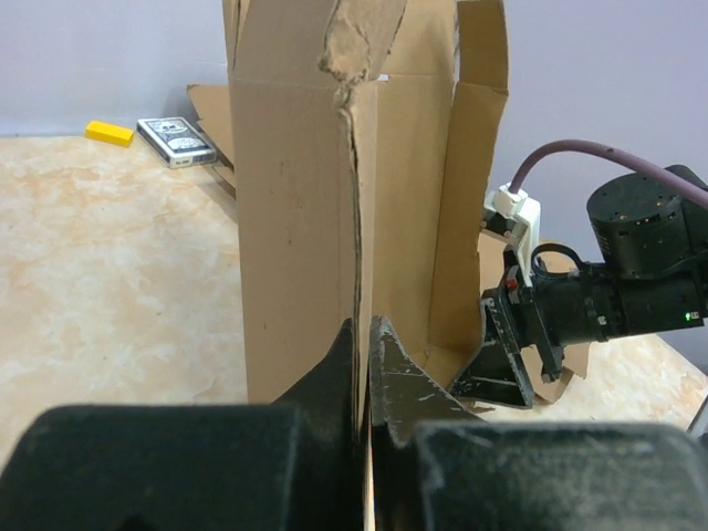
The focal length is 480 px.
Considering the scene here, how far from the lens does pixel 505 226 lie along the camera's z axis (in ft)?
1.21

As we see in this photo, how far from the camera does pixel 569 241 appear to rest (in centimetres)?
83.9

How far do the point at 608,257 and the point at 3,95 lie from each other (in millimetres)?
647

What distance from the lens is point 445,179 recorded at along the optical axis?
409 mm

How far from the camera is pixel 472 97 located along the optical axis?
37.5 cm

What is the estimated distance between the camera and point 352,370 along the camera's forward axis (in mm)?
100

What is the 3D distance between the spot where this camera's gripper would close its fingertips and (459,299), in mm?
289

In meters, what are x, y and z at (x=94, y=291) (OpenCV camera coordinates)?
(-0.234, 0.023, 0.436)

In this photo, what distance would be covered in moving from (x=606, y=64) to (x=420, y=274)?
57.4 centimetres

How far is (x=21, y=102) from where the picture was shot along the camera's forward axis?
56.5 cm

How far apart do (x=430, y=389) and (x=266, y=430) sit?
0.06 metres

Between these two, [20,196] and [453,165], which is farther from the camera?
[20,196]

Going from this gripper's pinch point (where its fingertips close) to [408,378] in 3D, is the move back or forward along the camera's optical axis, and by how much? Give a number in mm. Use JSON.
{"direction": "back", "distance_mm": 55}

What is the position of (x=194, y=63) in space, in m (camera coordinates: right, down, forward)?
(-0.220, -0.278, 0.661)

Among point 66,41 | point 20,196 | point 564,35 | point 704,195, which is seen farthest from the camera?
point 564,35

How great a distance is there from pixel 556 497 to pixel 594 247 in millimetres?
880

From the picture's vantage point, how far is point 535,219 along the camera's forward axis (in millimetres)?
375

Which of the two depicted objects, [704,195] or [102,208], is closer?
[704,195]

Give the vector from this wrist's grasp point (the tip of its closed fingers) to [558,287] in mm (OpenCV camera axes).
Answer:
(155, -2, 220)

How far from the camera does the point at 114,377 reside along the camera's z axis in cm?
38.3

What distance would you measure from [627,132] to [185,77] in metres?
0.68

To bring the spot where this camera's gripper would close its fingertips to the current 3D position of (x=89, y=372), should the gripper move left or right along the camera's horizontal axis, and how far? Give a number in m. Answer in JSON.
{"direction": "left", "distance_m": 0.213}

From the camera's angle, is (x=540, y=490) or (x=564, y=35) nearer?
(x=540, y=490)

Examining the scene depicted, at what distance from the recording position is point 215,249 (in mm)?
531

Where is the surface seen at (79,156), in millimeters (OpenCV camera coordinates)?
(-325, -129, 571)

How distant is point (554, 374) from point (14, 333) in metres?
0.43

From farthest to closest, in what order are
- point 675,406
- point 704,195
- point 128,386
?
point 675,406
point 128,386
point 704,195
